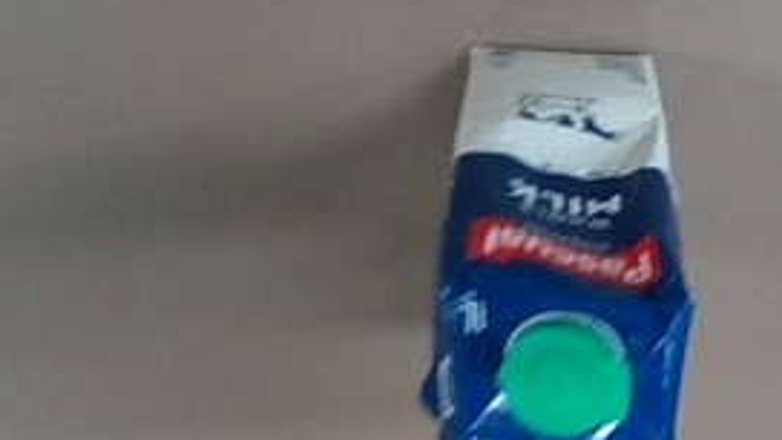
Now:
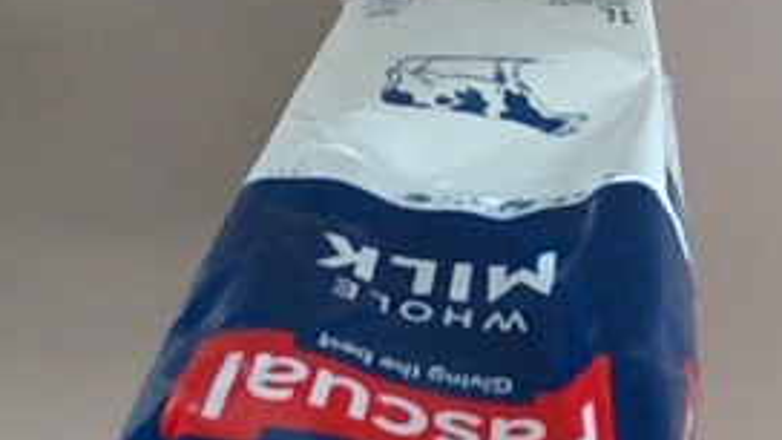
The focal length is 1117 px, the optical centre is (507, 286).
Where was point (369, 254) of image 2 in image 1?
moved
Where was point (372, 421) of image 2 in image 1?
moved
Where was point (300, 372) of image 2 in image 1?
moved
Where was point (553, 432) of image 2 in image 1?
moved
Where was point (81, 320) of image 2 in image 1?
out of view
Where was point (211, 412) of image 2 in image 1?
moved
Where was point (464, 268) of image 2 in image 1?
moved
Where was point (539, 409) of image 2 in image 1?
moved
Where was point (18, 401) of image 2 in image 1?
out of view
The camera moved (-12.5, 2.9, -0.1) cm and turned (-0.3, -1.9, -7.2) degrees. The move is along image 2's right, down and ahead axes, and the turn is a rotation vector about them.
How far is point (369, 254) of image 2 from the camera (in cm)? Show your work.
Same point in image 1: it moved, so can't triangulate
Depth by eye ≈ 16.3 cm
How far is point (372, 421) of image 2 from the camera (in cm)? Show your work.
Same point in image 1: it moved, so can't triangulate
Depth by eye ≈ 12.9 cm
